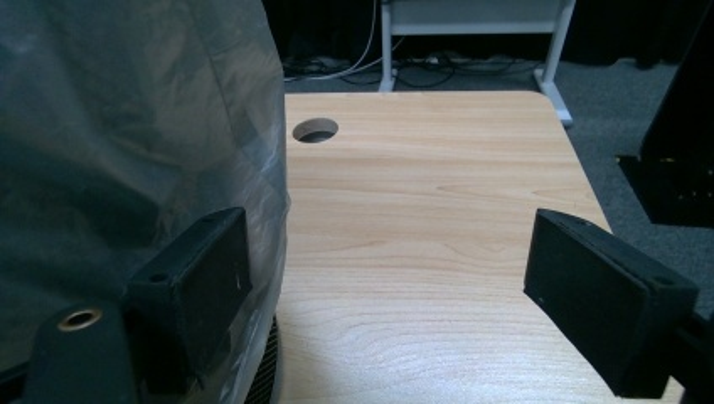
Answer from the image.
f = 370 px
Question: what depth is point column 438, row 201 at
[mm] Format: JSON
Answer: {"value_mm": 297}

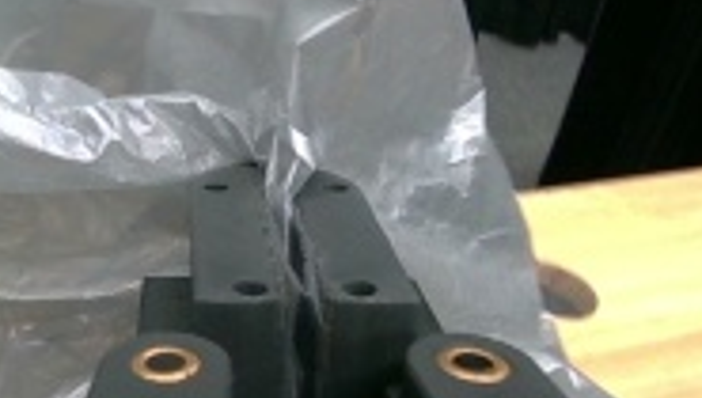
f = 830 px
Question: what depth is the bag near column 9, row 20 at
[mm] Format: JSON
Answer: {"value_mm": 145}

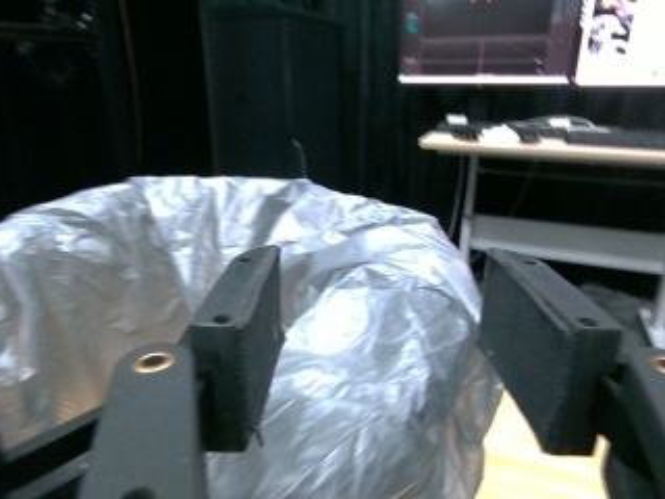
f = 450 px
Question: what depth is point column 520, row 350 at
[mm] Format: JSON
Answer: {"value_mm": 84}

